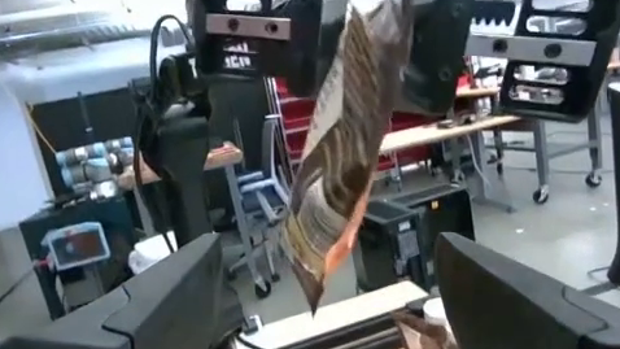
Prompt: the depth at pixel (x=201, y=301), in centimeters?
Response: 8.7

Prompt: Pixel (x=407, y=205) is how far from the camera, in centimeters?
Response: 236.0

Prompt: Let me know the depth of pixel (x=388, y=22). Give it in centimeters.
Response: 11.2

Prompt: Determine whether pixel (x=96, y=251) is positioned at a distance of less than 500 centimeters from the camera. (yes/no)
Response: yes

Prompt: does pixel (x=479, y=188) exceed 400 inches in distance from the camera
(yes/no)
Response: no

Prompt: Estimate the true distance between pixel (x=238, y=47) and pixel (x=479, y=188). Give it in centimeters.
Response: 402.9

